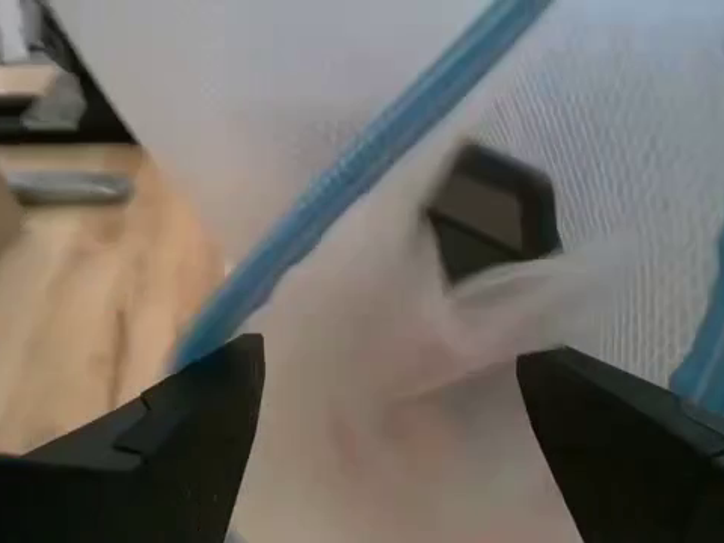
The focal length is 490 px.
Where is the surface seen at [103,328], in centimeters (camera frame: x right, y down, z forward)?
(-19.3, 4.2, 35.7)

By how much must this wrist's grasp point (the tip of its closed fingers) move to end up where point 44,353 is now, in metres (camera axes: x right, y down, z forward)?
(-0.232, 0.038, 0.228)

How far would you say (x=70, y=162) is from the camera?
49.6cm

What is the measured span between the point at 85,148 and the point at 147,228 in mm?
158

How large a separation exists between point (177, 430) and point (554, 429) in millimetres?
67

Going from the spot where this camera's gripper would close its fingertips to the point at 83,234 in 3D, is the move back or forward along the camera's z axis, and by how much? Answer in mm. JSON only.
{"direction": "forward", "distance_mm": 315}

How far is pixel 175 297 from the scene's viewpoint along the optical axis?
383mm

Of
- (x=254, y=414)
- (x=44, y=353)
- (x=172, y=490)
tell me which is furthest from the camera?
(x=44, y=353)

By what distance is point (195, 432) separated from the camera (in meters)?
0.069

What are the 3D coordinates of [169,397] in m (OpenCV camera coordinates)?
(-0.029, 0.019, 0.073)

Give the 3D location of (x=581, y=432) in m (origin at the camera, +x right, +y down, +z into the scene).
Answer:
(0.037, 0.027, 0.083)

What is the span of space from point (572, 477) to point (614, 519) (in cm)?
1.1

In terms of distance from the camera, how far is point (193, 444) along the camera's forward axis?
0.068 metres

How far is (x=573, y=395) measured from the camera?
85mm

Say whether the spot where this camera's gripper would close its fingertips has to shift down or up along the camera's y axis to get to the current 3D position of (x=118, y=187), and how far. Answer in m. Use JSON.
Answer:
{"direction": "up", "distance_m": 0.100}

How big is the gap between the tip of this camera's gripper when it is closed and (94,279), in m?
0.359

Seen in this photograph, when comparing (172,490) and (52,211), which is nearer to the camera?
(172,490)

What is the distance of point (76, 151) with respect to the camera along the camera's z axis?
1.671 ft

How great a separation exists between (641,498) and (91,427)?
0.076 meters

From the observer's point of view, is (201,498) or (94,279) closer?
(201,498)

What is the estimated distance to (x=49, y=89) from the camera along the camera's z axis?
0.542 meters

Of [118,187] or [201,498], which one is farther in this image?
[118,187]

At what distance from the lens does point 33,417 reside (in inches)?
12.01

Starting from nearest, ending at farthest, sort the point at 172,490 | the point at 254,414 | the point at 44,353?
the point at 172,490, the point at 254,414, the point at 44,353

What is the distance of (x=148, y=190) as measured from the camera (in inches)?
18.67

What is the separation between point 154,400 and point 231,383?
0.045 feet

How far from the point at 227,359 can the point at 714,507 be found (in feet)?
0.241
